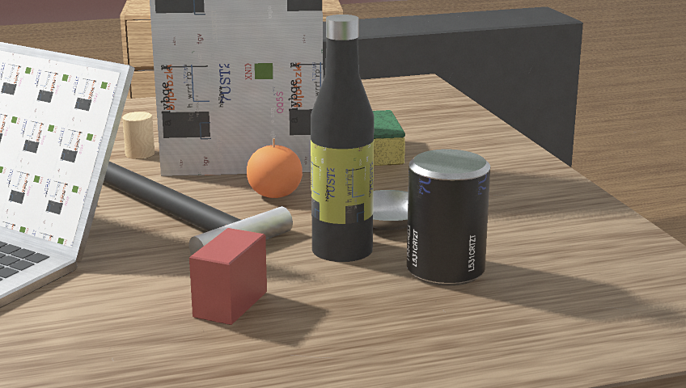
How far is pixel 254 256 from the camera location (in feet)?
3.143

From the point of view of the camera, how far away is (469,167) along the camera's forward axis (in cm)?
98.1

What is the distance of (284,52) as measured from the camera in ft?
4.040

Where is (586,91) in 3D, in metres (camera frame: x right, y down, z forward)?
(0.952, -0.401, 4.293)

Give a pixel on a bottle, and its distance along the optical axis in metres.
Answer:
(342,151), 1.014 metres

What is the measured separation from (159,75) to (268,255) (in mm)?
285

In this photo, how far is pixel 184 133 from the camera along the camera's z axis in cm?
125.8

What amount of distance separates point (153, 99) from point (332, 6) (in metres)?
1.218

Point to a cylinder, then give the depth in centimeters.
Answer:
(138, 135), 131.9 centimeters

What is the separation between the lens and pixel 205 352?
2.933ft

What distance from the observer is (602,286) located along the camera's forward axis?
1006mm

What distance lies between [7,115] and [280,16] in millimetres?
313

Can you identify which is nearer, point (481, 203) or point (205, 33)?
point (481, 203)

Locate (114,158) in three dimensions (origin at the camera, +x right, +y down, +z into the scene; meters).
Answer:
(-0.278, -0.044, 1.335)

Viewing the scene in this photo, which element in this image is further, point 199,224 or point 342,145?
point 199,224

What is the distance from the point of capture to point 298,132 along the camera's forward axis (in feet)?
4.156

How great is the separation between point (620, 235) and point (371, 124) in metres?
0.291

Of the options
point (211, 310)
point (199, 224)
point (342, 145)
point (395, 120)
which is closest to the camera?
point (211, 310)

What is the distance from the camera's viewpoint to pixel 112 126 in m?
1.041
